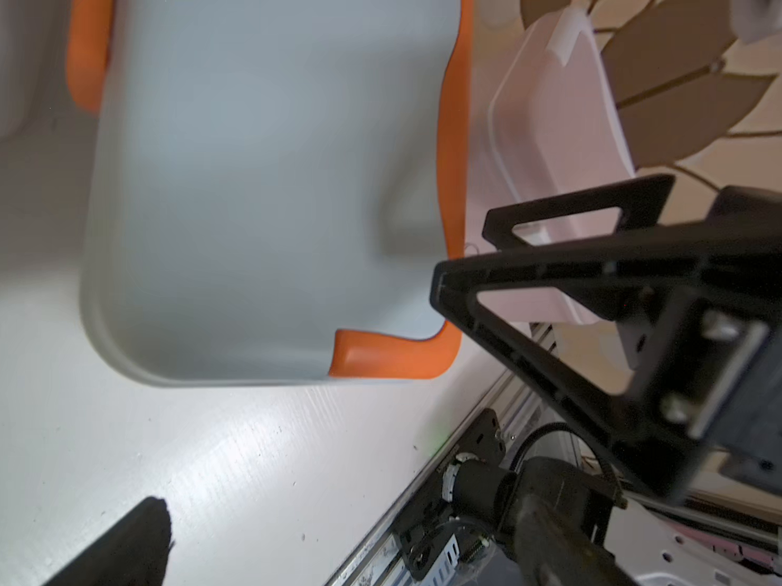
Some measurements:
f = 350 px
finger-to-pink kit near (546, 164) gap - 9.6 inches
